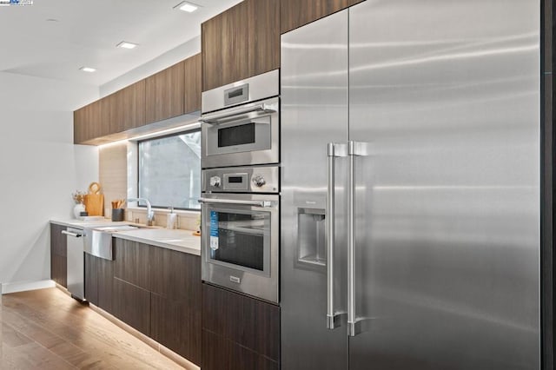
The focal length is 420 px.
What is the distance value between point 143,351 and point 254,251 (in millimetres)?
1696

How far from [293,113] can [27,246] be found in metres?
4.57

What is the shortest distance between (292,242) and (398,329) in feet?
2.05

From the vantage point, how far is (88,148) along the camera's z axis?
5637 millimetres

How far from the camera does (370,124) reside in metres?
1.62

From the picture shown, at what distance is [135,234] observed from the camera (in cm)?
365

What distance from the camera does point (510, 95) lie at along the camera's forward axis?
124 cm

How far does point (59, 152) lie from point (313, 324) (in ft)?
15.5

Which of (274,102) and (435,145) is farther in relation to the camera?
(274,102)

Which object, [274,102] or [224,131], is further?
[224,131]

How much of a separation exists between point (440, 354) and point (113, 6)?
312 centimetres

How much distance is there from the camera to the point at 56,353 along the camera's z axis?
3.23 metres

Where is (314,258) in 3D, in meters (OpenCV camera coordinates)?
(0.16, 0.33, 1.87)

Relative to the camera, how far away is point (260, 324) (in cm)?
214

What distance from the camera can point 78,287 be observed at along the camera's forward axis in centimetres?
450

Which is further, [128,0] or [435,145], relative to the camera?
[128,0]

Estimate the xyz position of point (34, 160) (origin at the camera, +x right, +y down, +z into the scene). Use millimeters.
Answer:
(-3014, -306, 5211)

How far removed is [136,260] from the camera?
340 centimetres

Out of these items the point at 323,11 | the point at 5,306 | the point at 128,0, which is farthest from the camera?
the point at 5,306

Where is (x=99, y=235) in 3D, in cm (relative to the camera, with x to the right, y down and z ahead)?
(-169, 48, 398)

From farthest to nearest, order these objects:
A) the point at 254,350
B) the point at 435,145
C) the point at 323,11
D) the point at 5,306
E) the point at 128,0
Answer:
the point at 5,306
the point at 128,0
the point at 254,350
the point at 323,11
the point at 435,145

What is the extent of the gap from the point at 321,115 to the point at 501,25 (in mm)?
759

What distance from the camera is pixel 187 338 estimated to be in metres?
2.84
